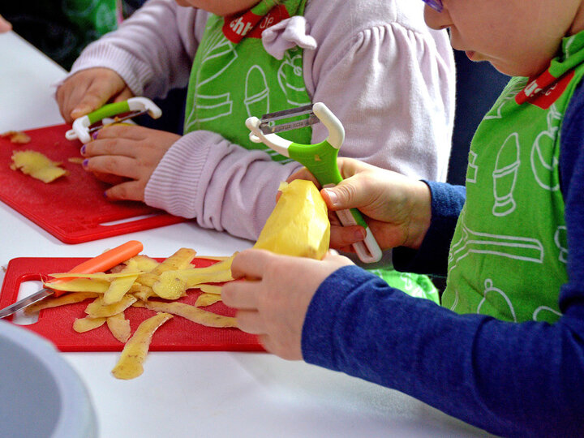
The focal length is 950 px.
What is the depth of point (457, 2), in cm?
67.8
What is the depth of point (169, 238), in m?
0.888
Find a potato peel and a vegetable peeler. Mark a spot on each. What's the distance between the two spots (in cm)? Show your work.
Potato peel: at (192, 314), depth ≈ 74.3 cm
Vegetable peeler: at (315, 159), depth ≈ 78.8 cm
Difference across the image ≈ 15.7 cm
Depth difference = 78.8 - 74.3 = 4.5 cm
Total distance = √(difference across the image² + depth difference²) = √(15.7² + 4.5²) = 16.3 cm
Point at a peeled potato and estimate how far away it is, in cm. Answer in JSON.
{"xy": [297, 223], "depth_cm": 70.1}
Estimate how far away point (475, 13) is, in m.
0.670
